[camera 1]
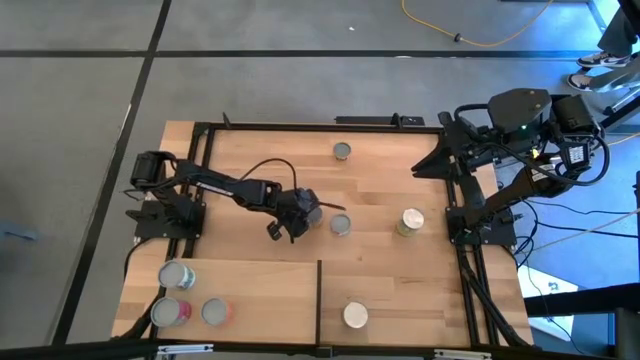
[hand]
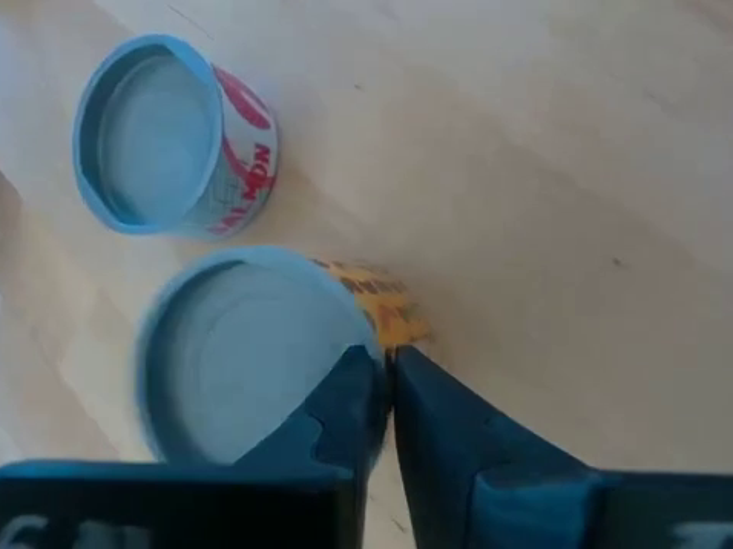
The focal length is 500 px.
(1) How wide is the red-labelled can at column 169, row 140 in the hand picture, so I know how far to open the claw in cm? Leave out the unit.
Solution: 6.3
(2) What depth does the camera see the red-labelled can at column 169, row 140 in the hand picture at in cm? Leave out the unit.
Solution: 14.9
